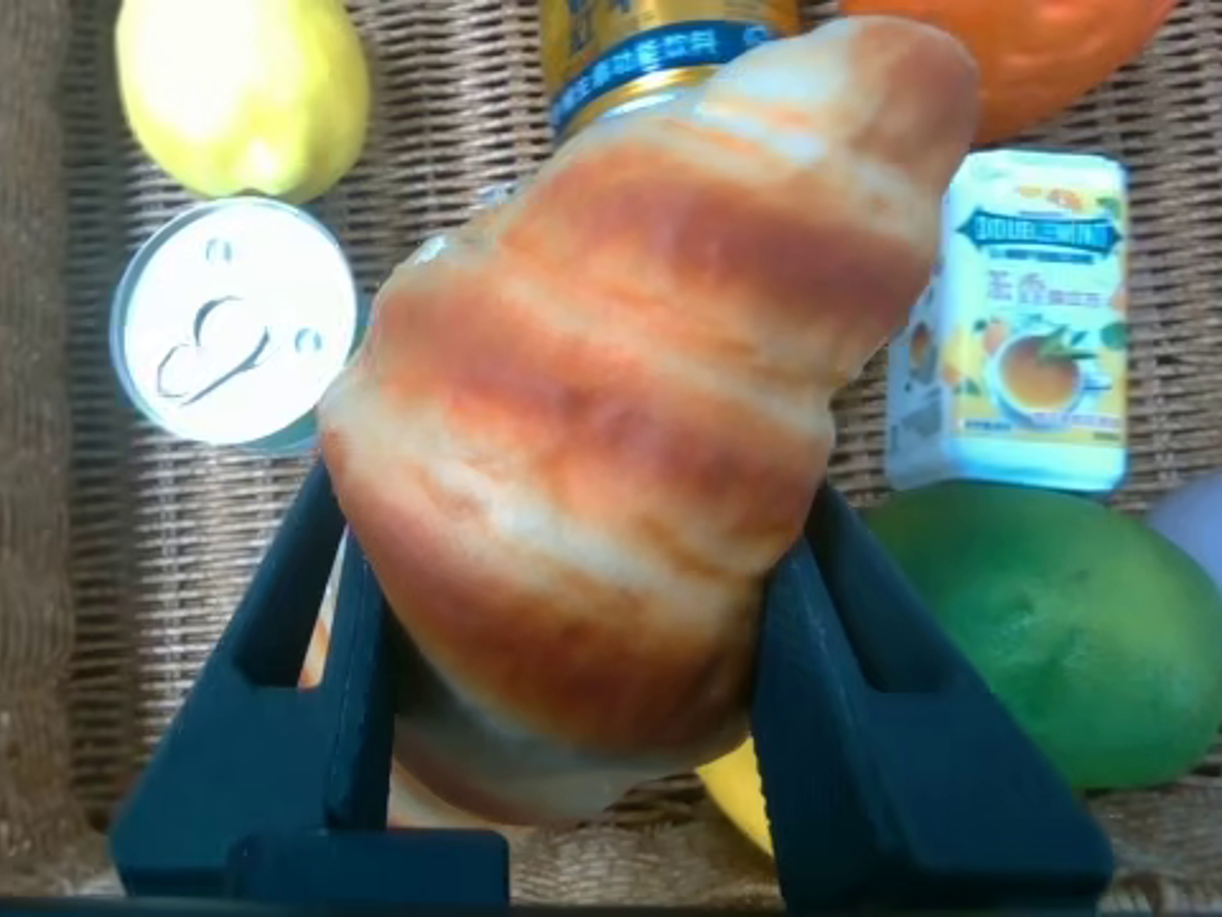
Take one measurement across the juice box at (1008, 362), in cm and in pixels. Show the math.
Actual size ≈ 8.0 cm
Edges: (1005, 483), (1014, 152)
Apparent size = √((1014 − 1005)² + (483 − 152)²) = 331 px
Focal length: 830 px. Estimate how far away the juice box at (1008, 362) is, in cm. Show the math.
Distance from the camera = focal length × actual size ÷ apparent size = 830 × 8.0 ÷ 331 = 20.1 cm
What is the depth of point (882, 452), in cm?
23.3
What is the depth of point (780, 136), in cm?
8.7
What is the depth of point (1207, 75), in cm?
24.1
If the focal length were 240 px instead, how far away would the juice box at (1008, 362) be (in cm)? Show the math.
Distance from the camera = focal length × actual size ÷ apparent size = 240 × 8.0 ÷ 331 = 5.8 cm
